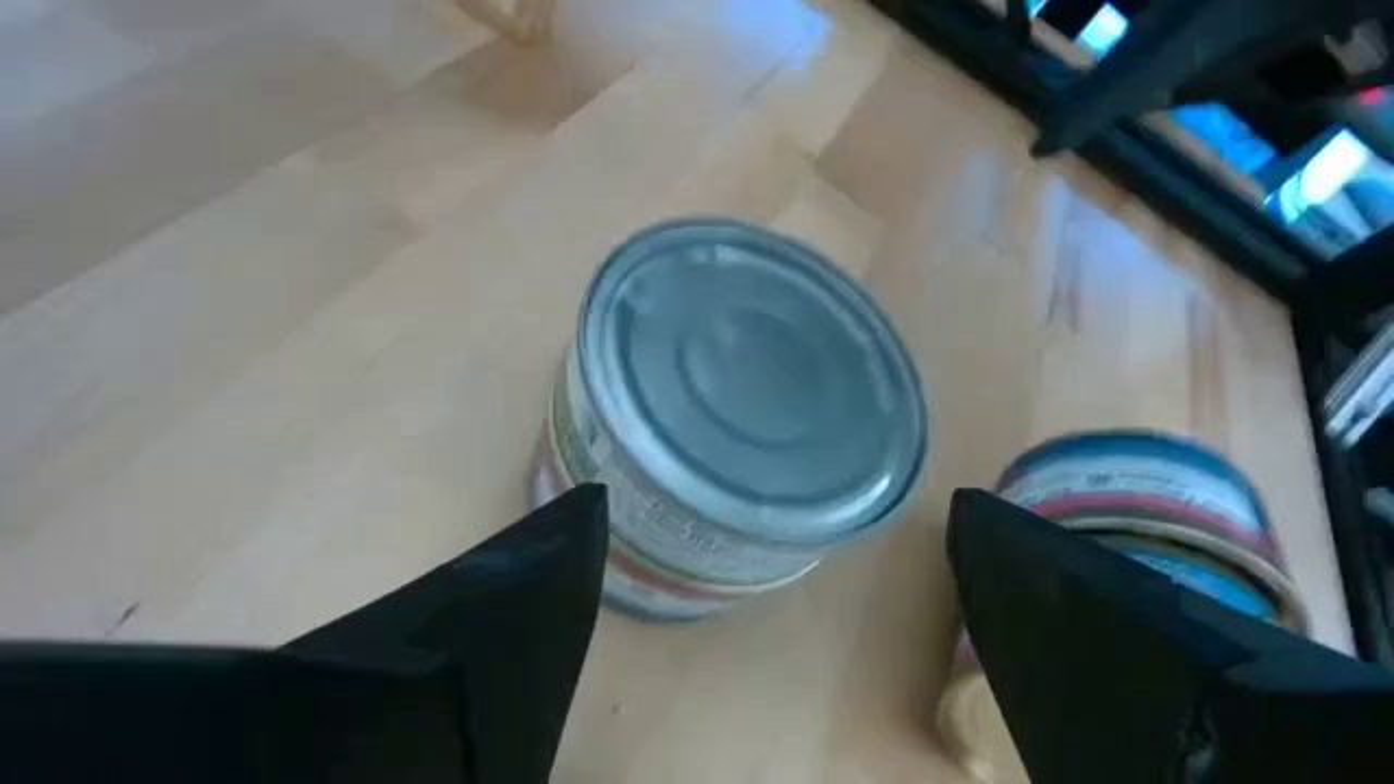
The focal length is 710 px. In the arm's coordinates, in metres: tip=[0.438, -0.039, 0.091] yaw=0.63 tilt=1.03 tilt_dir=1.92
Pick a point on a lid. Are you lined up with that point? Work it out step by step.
Lid: at (752, 382)
Spot straight below the gripper: (589, 673)
Gap right in the picture ≈ 0.011 m
Gap up in the picture ≈ 0.045 m
Picture right, in the arm's axes = (cos(yaw), sin(yaw)) = (cos(0.63), sin(0.63)) = (0.808, 0.589)
Picture up, in the arm's axes = (-sin(yaw), cos(yaw)) = (-0.589, 0.808)
Move = gap right × picture right + gap up × picture up = 0.011 × (0.808, 0.589) + 0.045 × (-0.589, 0.808) = (-0.018, 0.043) m
Target = tip + move = (0.438, -0.039) + (-0.018, 0.043) = (0.420, 0.004) m
Distance to move = √((-0.018)² + 0.043²) = 0.047 m
Lined up (within 0.02 m)? 0.047 ≥ 0.02, so no
